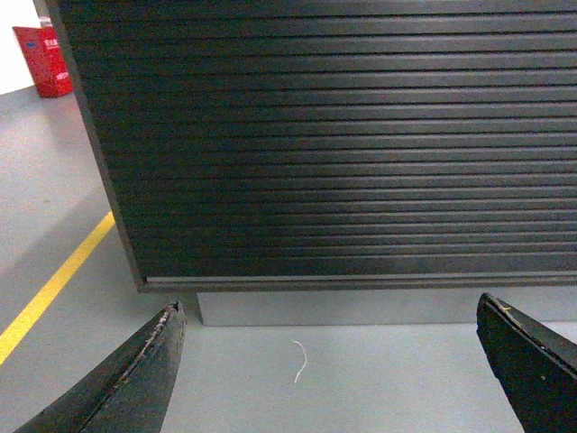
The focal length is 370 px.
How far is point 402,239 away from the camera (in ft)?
2.140

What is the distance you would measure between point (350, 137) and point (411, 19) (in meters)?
0.176

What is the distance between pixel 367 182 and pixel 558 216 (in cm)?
35.1

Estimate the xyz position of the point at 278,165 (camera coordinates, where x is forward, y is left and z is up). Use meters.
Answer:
(0.583, 0.030, 0.093)

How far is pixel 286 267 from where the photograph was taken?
0.682m

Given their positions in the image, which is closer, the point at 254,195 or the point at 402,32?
the point at 402,32

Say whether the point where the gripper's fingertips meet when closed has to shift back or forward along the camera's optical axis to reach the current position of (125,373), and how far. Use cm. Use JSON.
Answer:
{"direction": "back", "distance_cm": 2.7}

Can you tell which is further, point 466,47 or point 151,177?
point 151,177

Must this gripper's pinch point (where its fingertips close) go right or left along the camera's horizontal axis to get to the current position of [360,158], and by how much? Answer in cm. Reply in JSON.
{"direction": "right", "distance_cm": 9.2}

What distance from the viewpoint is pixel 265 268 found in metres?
0.684

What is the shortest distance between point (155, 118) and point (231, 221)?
0.671 feet

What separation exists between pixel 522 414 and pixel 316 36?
1.652 ft

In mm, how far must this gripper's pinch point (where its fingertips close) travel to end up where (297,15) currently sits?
479

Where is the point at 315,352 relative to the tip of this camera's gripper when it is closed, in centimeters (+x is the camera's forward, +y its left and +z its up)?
(66.3, -3.0, -25.1)

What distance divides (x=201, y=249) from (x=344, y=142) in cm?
32.0

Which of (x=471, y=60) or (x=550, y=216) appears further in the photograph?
(x=550, y=216)

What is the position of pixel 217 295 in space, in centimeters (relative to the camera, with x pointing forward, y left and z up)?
(77.6, 16.9, -15.5)

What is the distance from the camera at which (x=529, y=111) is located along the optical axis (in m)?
0.540

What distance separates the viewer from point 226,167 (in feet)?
1.914

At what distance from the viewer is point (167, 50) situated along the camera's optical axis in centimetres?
49.8

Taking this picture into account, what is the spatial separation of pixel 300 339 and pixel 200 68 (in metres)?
0.571

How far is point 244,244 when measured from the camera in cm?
65.9

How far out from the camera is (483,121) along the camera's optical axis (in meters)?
0.547

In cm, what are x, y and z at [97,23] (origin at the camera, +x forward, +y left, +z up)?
(48.1, 26.7, 26.8)

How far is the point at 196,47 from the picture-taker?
19.50 inches
